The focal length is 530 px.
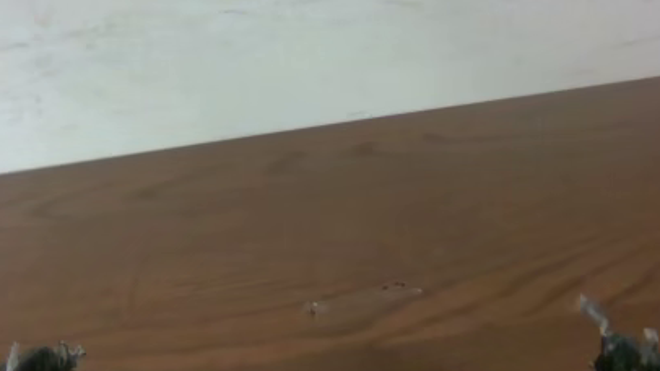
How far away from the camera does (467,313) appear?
34.2 cm

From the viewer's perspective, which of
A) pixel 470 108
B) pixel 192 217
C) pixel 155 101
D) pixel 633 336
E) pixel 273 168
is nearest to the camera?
pixel 633 336

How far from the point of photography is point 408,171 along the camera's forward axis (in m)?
0.514

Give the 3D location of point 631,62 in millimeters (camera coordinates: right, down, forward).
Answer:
(362, -147, 644)

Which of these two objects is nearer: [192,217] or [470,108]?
[192,217]

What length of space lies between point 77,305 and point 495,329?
0.974ft

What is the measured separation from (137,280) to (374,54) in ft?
1.164

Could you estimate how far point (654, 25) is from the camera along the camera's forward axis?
24.62 inches

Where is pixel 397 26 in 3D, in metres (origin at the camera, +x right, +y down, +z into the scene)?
(0.074, -0.174, 0.587)

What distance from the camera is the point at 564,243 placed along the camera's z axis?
39.6 cm

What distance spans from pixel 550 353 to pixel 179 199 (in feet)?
1.154

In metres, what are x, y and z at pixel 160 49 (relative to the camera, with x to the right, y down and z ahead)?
(-0.182, -0.145, 0.564)

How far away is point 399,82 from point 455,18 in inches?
3.60

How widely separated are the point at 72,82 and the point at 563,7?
1.804 feet

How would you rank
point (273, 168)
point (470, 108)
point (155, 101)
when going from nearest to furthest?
point (273, 168), point (155, 101), point (470, 108)

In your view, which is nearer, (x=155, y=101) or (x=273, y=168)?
(x=273, y=168)

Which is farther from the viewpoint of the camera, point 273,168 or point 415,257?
point 273,168

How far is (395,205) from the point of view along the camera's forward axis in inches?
18.25

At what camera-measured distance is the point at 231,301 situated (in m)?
0.373

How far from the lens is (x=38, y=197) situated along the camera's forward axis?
0.542 metres

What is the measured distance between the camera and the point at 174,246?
17.33 inches

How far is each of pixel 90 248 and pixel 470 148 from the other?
0.374m

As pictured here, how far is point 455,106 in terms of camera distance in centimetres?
64.0
